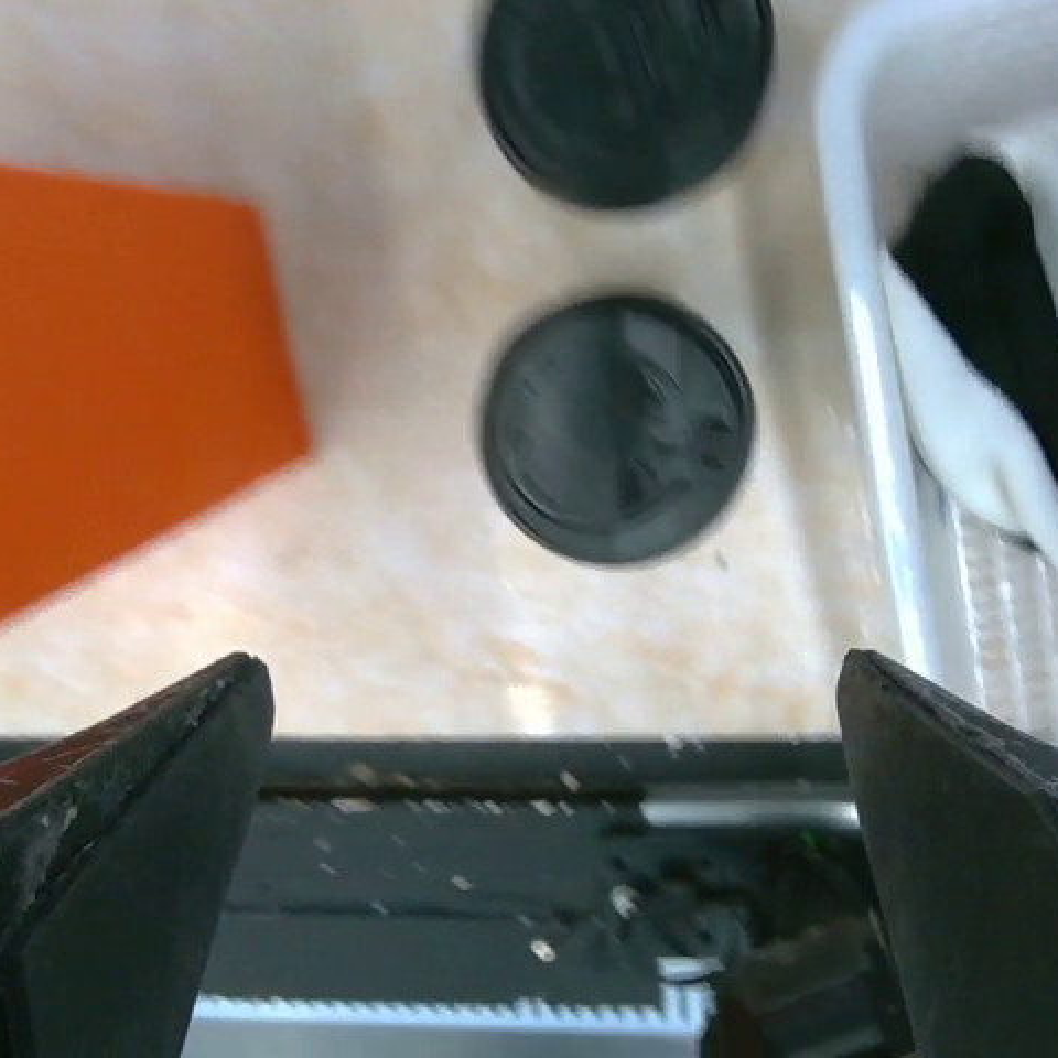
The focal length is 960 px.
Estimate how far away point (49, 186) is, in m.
0.27
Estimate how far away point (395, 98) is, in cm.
39.0
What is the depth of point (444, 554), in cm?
43.8
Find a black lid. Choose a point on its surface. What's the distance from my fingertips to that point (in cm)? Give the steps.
Where the fingertips would meet: at (552, 667), depth ~ 14.9 cm
Black lid: at (620, 78), depth ~ 27.1 cm
Forward = object depth - fingertip depth = 27.1 - 14.9 = 12.2 cm
Right of the fingertips ~ 1.6 cm
Down from the fingertips ~ -15.1 cm
Distance = sqrt(forward**2 + right**2 + down**2) = sqrt(12.2**2 + 1.6**2 + (-15.1)**2) = 19.5 cm
